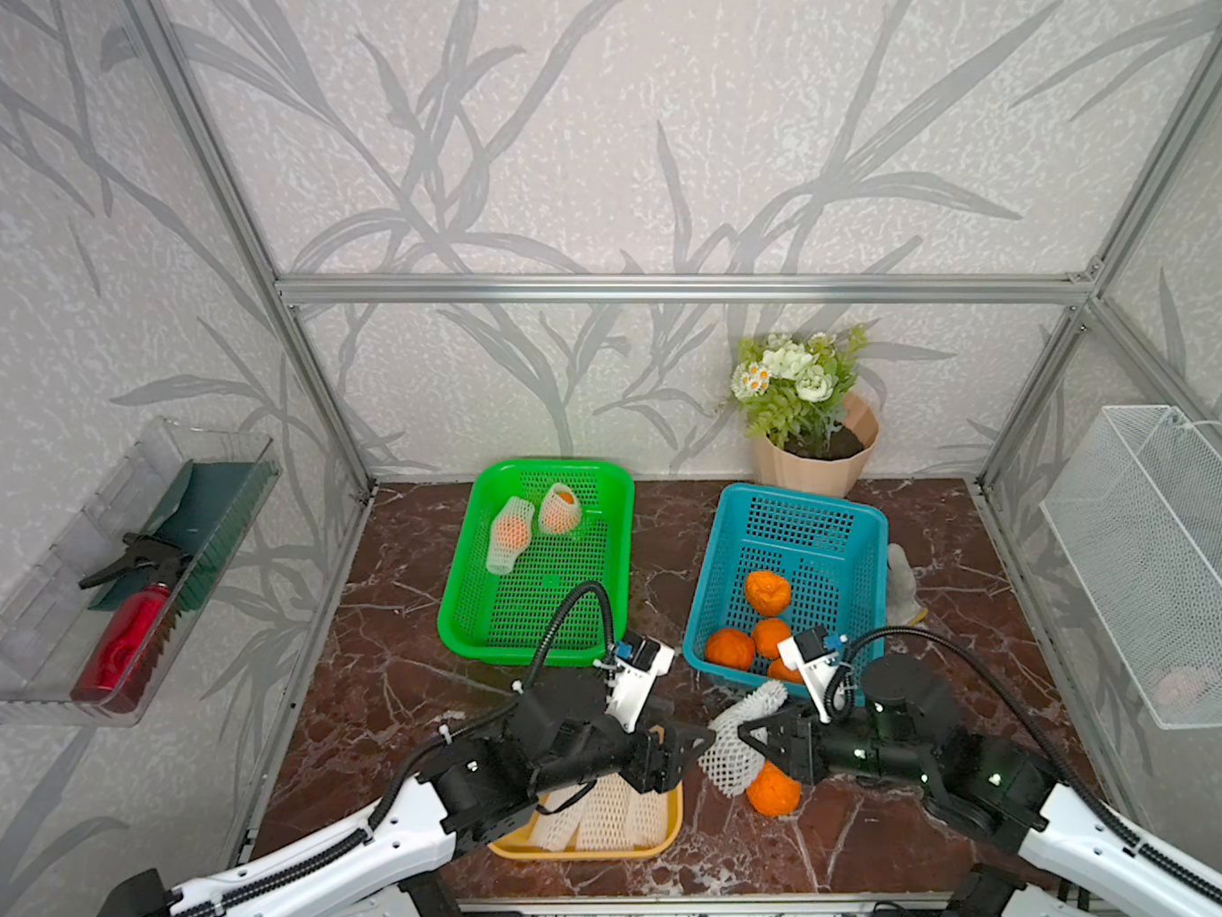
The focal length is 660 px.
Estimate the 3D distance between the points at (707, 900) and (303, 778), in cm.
55.5
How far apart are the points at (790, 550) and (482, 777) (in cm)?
69.5
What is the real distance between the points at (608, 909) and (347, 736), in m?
0.431
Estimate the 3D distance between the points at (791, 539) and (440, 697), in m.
0.608
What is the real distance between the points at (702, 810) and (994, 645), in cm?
52.4
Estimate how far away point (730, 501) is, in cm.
106.9
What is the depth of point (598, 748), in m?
0.621
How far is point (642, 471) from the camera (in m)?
1.259
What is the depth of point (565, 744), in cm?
56.1
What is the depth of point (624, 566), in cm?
98.1
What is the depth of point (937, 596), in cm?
107.0
